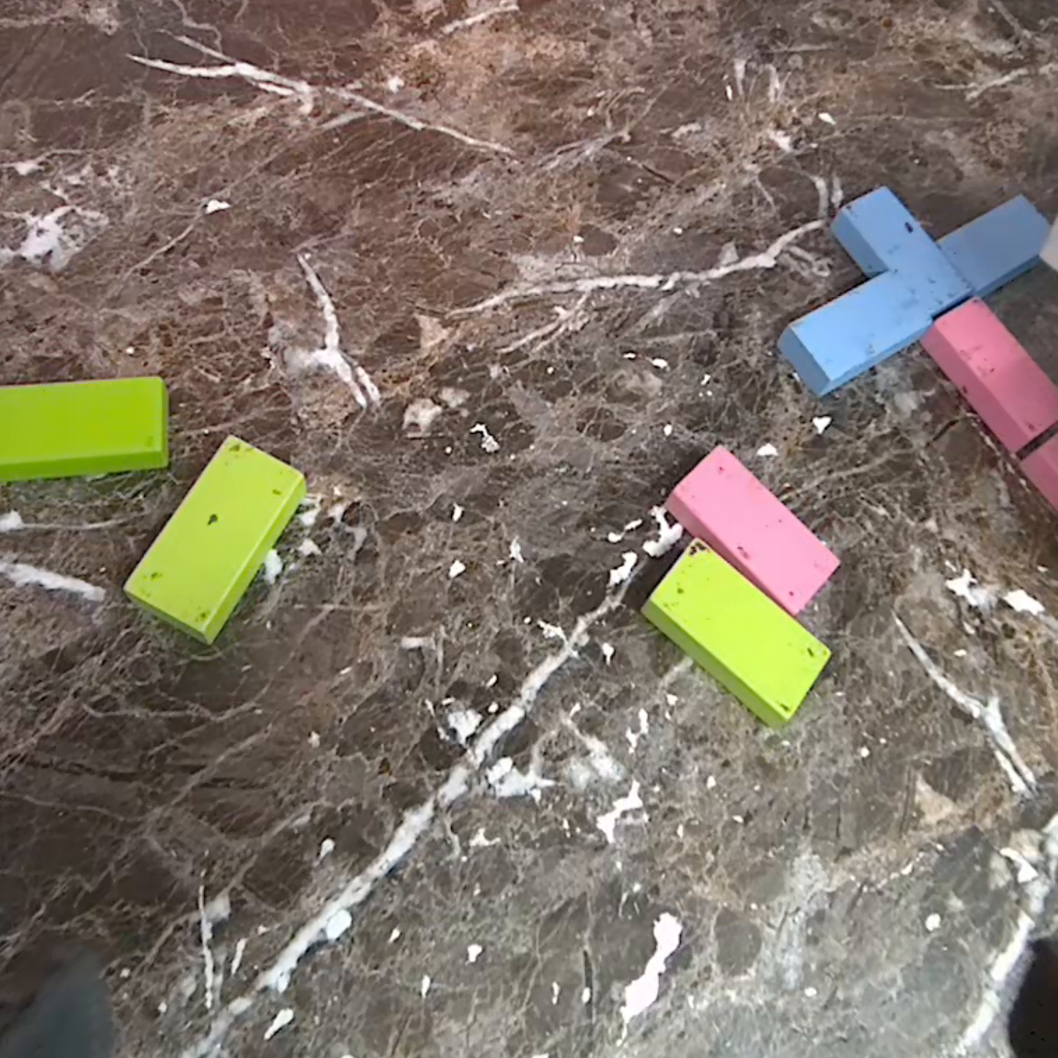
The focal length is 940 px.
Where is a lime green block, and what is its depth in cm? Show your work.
Pixel: (761, 652)
Opposite edges: (669, 574), (806, 694)
Size in pixels = √((806 - 669)² + (694 - 574)²) = 182 px
Physical size ≈ 6.0 cm
Depth = focal length × physical size / size in pixels = 940 × 6.0 / 182 = 31.0 cm
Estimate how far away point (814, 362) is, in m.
0.384
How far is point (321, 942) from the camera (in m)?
0.280
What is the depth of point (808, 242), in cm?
42.7
